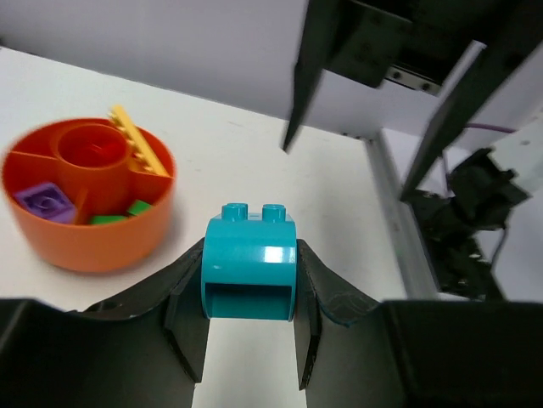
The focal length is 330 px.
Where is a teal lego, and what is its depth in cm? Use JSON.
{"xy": [249, 248], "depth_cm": 11.5}
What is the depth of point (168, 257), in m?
0.380
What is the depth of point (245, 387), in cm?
31.1
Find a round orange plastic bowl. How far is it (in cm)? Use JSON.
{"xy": [110, 180], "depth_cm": 30.0}
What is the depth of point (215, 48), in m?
0.599
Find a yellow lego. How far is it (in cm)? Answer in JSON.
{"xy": [120, 118], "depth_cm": 33.4}
